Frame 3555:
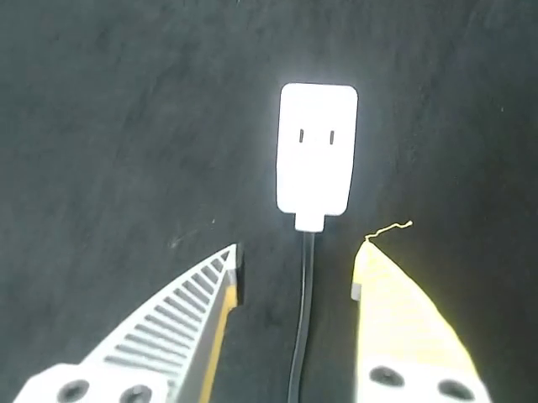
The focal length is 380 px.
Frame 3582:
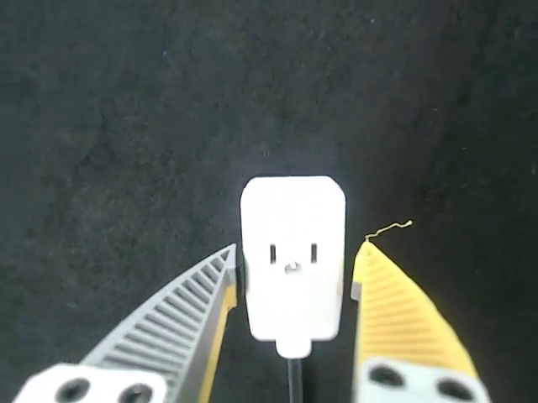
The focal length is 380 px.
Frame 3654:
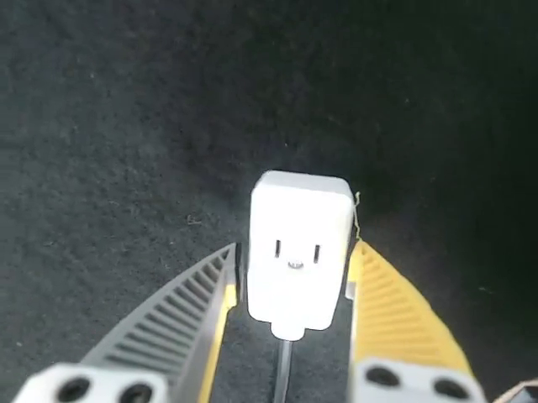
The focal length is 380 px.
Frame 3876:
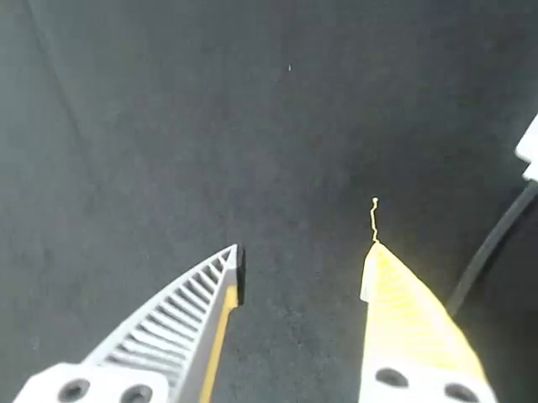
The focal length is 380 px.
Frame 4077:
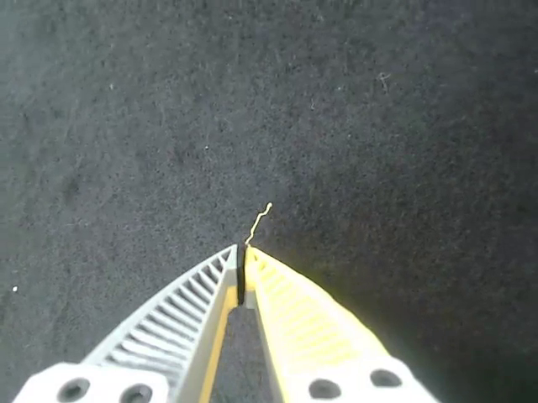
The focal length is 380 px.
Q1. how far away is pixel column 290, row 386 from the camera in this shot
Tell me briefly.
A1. Looks like 7.2 centimetres.

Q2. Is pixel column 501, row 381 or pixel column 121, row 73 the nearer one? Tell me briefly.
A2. Pixel column 501, row 381.

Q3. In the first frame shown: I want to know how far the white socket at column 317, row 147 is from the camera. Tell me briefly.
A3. About 15.0 centimetres from the camera.

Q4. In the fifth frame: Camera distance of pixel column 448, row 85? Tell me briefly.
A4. Somewhere near 12.4 centimetres.

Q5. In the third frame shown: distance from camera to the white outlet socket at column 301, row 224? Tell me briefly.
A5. Approximately 10.8 centimetres.

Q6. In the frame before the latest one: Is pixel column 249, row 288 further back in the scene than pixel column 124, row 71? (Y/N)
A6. N

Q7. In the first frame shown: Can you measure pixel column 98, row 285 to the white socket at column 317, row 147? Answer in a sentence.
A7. It comes to 11.5 centimetres.

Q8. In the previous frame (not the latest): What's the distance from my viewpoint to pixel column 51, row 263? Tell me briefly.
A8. Maybe 24.6 centimetres.

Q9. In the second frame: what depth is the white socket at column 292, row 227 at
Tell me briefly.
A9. Looks like 10.6 centimetres.

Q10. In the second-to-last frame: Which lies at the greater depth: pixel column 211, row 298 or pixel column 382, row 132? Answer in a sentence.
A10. Pixel column 382, row 132, it's more distant.

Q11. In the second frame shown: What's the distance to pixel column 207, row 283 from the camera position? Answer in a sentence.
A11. Pixel column 207, row 283 sits about 10.6 centimetres away.

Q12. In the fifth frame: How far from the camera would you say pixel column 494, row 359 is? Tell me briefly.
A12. 11.6 centimetres from the camera.

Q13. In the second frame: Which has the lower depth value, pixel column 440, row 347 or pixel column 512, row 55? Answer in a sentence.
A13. The nearer one is pixel column 440, row 347.

